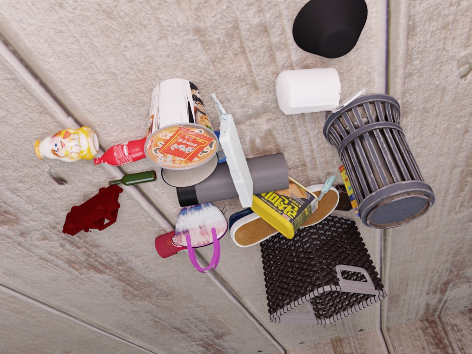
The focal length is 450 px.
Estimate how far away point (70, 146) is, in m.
0.80
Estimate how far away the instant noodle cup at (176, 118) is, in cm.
78.1
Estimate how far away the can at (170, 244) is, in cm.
122.3
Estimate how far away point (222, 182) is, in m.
0.96
